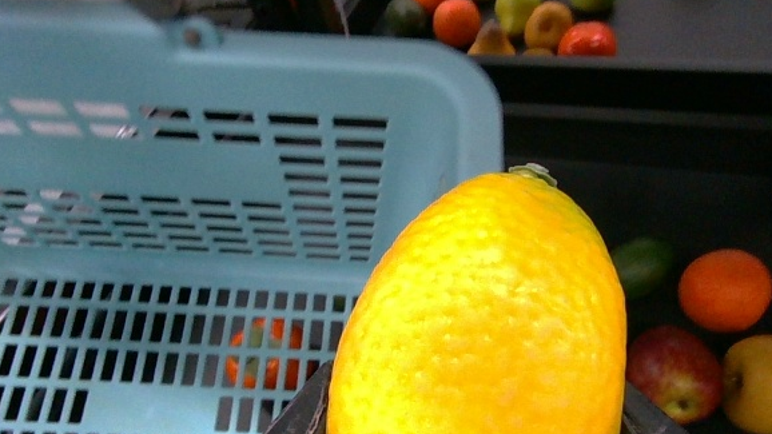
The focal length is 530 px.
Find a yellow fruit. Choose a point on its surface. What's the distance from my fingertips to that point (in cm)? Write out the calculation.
Where the fingertips would meet: at (457, 384), depth ≈ 10.0 cm
Yellow fruit: at (476, 387), depth ≈ 7.0 cm
Forward = object depth - fingertip depth = 7.0 - 10.0 = -3.0 cm
Right of the fingertips ≈ 0.0 cm
Down from the fingertips ≈ -0.6 cm
Straight-line distance = √(forward² + right² + down²) = √((-3.0)² + 0.0² + (-0.6)²) = 3.1 cm
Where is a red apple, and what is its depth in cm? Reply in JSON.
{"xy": [672, 365], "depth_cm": 43.7}
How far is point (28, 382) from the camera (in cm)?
34.2
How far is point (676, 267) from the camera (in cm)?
55.9
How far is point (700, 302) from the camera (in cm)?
48.6
